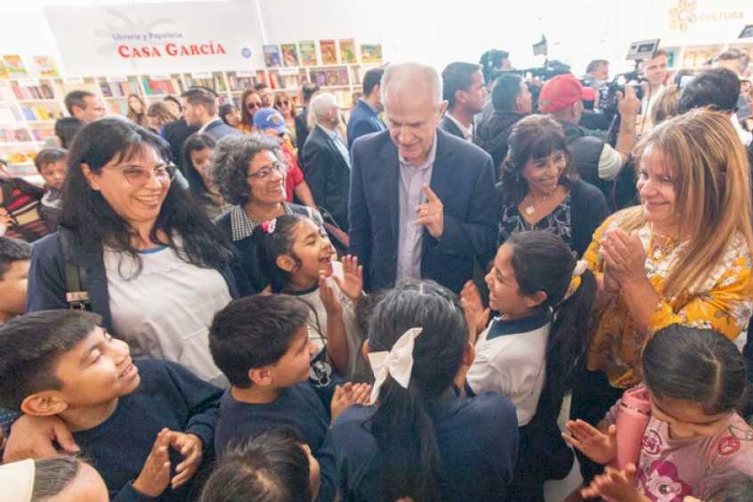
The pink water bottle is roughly 5.9 cm across.
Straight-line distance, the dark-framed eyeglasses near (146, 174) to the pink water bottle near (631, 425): 109.3 cm.
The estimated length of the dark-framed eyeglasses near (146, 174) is 14.9 cm.
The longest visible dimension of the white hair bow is 12.9 cm.
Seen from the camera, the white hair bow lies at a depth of 66.2 cm.
